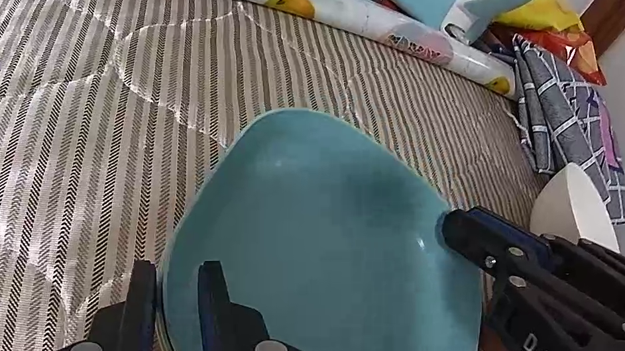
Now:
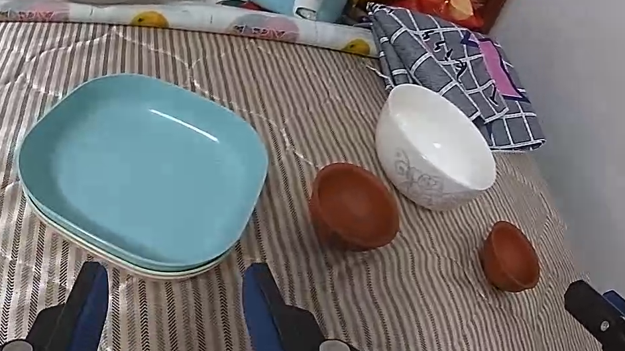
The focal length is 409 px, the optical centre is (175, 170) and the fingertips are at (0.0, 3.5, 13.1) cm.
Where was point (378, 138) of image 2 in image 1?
[534, 220]
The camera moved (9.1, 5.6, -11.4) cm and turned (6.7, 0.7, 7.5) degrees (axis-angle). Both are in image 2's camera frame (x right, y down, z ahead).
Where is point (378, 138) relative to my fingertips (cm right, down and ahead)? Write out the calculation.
Same point in image 1: (534, 220)
Lens distortion: too large to triangulate
Depth ≈ 30.7 cm
Right of the camera ≈ 16.8 cm
Down from the camera ≈ -2.6 cm
Offset = (right, down, depth) - fingertips = (16.8, -2.6, 30.7) - (0.0, 3.5, 13.1) = (16.8, -6.1, 17.6) cm
Between the fingers? no
